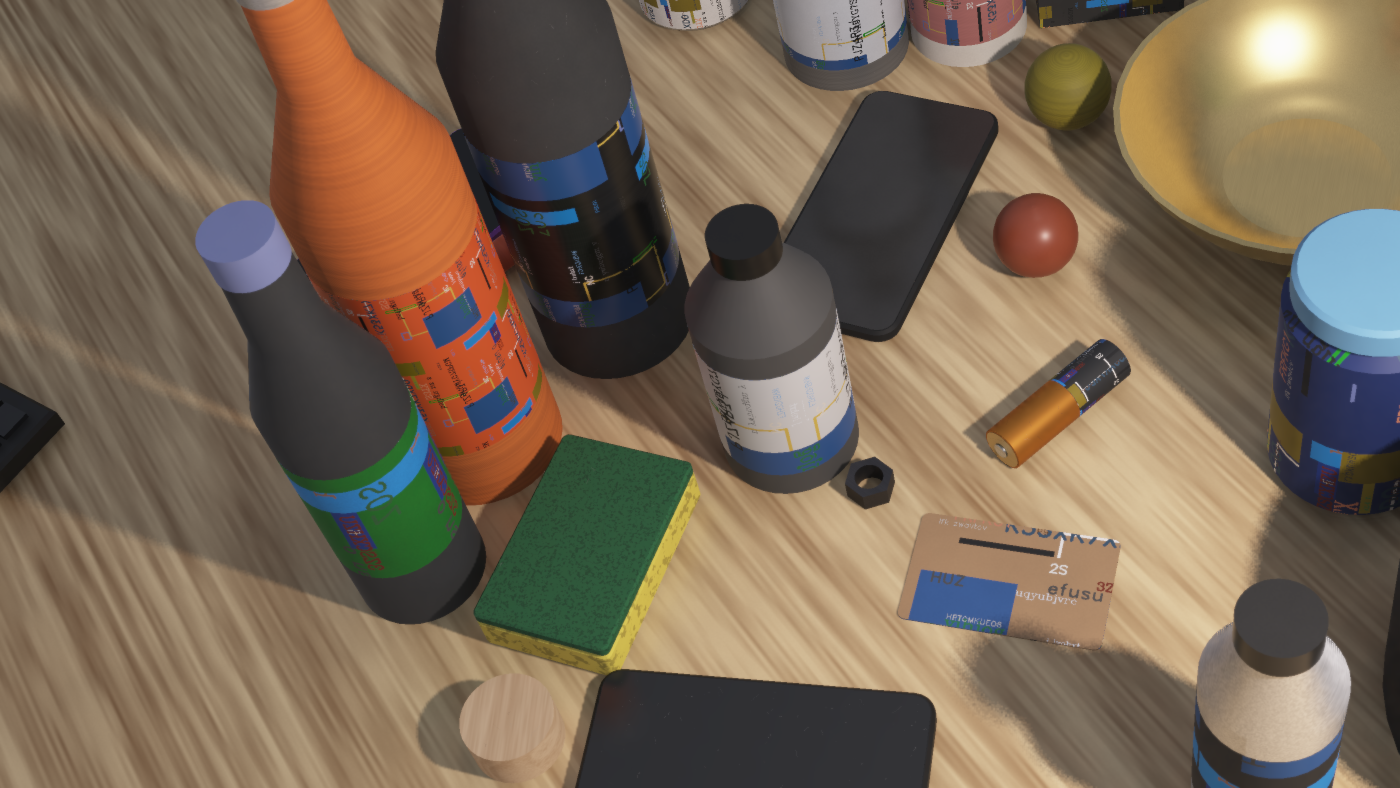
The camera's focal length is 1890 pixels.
depth at the bowl ... 92.9 cm
the cylinder @ (x=512, y=728) or the ball @ (x=1068, y=86) nearer camera ... The cylinder
width of the cylinder @ (x=512, y=728) ... 4.0 cm
the ball @ (x=1068, y=86) - width ... 4.1 cm
